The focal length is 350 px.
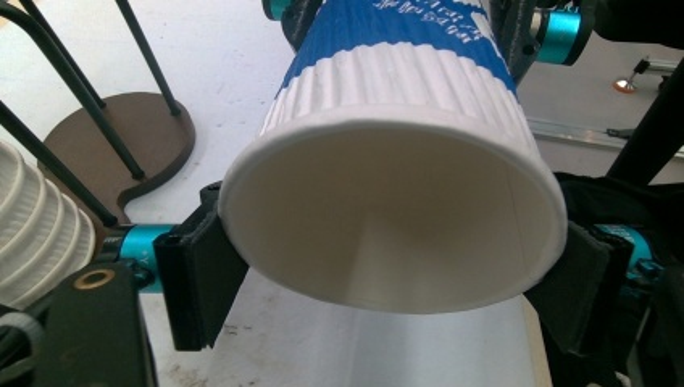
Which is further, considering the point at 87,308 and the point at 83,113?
the point at 83,113

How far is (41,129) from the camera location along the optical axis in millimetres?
280

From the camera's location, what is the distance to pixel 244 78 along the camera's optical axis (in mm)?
324

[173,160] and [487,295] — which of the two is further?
[173,160]

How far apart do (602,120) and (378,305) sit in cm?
146.1

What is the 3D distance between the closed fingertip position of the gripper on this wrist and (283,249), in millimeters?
35

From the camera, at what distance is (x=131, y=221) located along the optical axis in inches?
9.09

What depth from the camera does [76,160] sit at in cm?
24.6

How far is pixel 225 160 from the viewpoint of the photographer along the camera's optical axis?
0.26 m

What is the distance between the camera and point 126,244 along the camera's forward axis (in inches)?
3.10

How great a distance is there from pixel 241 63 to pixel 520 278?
0.33m

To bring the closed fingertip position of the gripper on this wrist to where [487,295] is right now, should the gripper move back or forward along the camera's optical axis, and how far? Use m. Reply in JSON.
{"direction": "back", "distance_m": 0.027}

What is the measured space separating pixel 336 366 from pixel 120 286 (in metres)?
0.14

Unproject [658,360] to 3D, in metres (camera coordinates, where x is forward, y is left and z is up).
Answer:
(0.067, -0.061, -0.032)

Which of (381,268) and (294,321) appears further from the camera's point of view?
(294,321)

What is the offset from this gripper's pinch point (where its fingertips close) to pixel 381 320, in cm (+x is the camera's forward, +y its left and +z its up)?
(8.2, -1.2, -6.3)

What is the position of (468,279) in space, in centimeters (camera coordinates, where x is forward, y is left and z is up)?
(8.9, -3.2, -2.2)

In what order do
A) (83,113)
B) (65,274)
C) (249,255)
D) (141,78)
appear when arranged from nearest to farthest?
(249,255) → (65,274) → (83,113) → (141,78)

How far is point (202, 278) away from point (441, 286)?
5.9 cm

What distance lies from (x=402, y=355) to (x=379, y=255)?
113 mm

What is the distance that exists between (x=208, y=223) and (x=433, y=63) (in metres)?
0.06

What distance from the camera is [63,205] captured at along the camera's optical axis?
18.7 centimetres

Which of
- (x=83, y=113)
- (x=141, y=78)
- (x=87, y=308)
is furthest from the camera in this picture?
(x=141, y=78)

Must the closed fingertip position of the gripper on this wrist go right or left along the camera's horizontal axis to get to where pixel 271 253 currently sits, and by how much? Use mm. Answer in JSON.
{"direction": "left", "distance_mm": 27}

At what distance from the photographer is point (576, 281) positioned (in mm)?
75

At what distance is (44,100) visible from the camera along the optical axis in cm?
30.1

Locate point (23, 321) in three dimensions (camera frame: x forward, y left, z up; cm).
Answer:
(5.9, 5.4, -2.2)
